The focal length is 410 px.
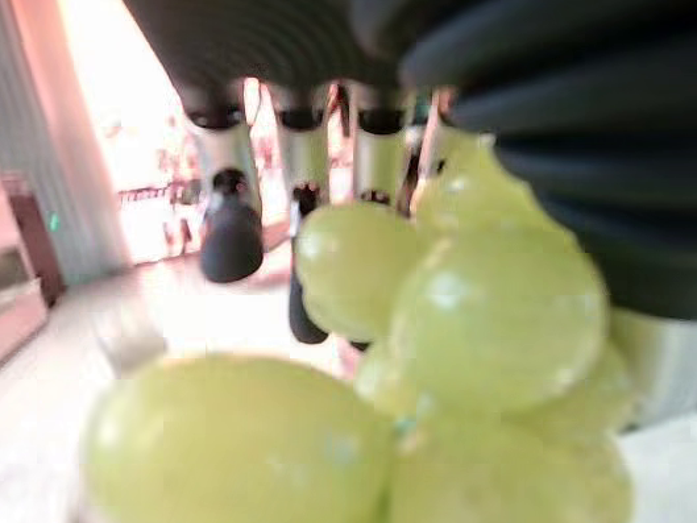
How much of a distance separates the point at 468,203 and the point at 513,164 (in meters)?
0.026

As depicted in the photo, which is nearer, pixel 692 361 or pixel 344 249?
pixel 692 361

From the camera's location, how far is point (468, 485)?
54mm

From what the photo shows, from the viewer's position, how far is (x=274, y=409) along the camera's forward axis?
7.5 cm

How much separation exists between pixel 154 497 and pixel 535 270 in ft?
0.226

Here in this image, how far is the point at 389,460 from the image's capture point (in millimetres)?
78

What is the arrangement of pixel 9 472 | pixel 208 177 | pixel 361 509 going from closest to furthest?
pixel 361 509, pixel 208 177, pixel 9 472

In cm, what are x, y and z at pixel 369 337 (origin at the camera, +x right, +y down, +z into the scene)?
(0.4, 1.6, 8.6)

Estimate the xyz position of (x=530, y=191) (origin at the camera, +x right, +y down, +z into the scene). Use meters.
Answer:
(0.028, -0.011, 0.065)

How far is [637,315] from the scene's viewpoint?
6.2 centimetres

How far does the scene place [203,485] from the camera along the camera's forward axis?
6.9 centimetres

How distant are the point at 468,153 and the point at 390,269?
1.41 inches

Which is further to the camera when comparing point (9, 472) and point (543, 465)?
point (9, 472)

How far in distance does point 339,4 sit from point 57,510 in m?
1.225

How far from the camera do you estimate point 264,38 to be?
0.073m

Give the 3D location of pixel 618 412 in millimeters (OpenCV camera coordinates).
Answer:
(42, 24, 62)

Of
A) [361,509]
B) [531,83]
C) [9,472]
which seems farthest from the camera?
[9,472]

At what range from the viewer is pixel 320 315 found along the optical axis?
0.297 feet

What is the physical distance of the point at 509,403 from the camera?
5.8cm

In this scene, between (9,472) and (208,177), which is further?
(9,472)

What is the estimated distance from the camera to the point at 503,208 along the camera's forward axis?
7.6 cm

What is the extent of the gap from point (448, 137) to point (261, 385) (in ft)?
0.251
